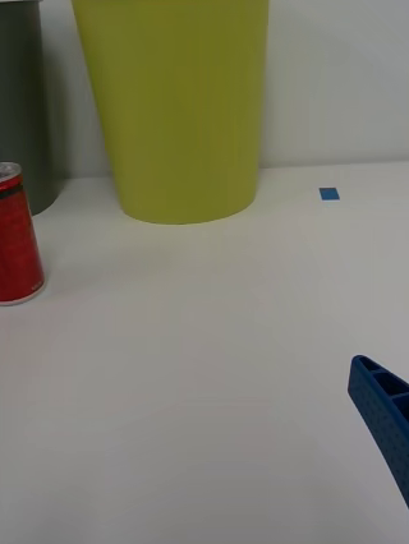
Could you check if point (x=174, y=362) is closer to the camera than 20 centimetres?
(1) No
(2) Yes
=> 1
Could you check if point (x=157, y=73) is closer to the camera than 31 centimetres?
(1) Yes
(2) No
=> 2
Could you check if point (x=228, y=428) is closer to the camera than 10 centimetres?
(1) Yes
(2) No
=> 2
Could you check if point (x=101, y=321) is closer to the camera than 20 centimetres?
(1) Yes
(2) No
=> 2
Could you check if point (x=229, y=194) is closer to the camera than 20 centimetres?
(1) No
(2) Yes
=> 1
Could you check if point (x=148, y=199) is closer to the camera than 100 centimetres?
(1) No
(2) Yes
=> 2
